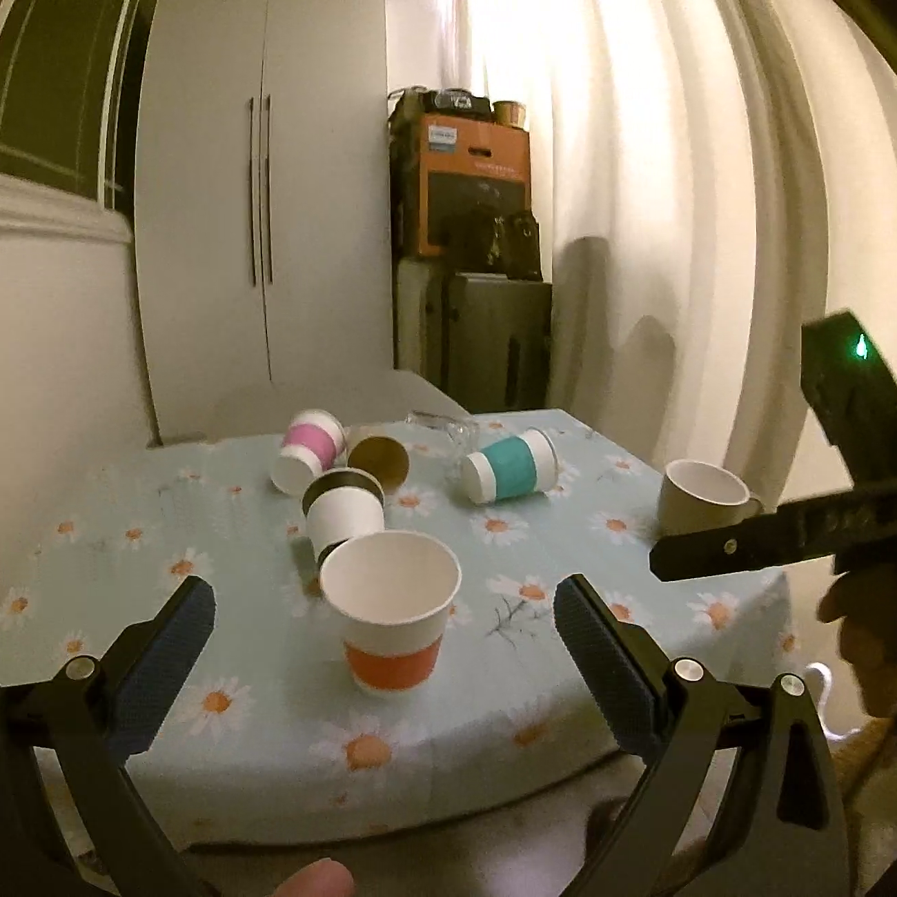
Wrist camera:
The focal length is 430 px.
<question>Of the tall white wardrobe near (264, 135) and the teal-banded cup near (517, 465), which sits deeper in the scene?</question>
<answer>The tall white wardrobe, I'd say.</answer>
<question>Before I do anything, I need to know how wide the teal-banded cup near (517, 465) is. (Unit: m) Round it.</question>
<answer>About 0.06 metres across.</answer>
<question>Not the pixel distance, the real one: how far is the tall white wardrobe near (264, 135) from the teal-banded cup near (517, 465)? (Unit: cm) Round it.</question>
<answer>Around 157 centimetres.</answer>
